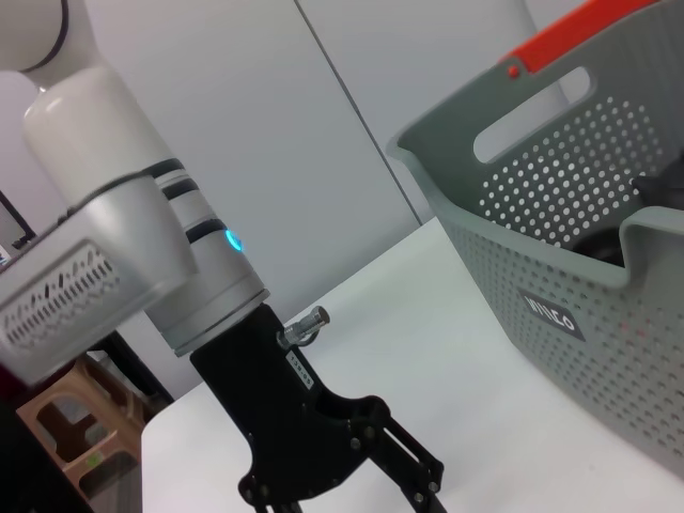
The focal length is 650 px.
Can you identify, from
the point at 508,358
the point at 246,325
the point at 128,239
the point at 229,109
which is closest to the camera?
the point at 128,239

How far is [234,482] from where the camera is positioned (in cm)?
57.0

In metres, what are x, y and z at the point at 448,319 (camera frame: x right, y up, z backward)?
(0.093, -0.054, -0.601)

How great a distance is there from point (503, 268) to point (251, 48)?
45.8cm

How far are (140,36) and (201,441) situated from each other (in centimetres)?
42.5

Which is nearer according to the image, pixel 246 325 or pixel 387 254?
pixel 246 325

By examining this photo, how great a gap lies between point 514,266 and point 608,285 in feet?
0.324

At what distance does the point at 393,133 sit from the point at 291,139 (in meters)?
0.125

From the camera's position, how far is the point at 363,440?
330 millimetres

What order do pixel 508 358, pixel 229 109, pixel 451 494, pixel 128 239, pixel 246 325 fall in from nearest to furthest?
pixel 128 239 < pixel 246 325 < pixel 451 494 < pixel 508 358 < pixel 229 109

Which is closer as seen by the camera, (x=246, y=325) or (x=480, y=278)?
(x=246, y=325)

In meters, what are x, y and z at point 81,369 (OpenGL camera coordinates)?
(-0.896, -0.366, -2.196)

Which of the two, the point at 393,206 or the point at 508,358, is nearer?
the point at 508,358

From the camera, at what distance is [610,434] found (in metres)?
0.398

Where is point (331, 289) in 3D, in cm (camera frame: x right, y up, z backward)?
(-2.1, -3.7, -83.0)

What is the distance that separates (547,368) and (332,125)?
433 millimetres

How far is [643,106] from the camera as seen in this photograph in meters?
0.524

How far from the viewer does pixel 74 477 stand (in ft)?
7.009

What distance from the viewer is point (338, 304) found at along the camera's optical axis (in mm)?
757

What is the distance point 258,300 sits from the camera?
328 millimetres

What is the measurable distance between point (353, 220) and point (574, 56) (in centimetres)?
36.6

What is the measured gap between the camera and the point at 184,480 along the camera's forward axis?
615 mm

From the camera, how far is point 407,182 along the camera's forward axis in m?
0.809
